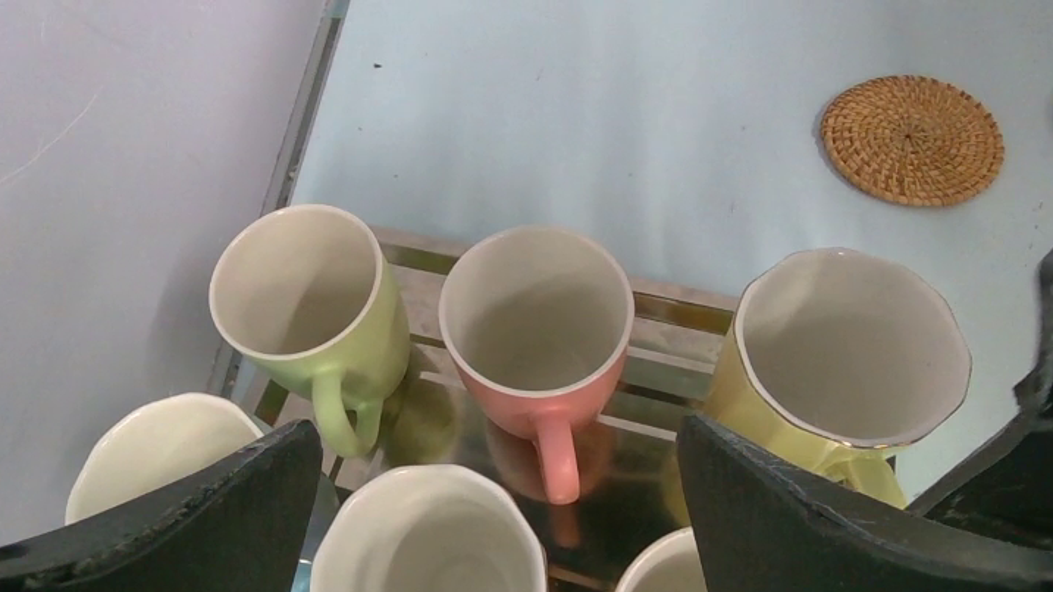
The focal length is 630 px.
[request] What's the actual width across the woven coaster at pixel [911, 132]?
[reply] 10.8 centimeters
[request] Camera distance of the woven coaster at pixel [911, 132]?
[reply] 40.4 centimeters
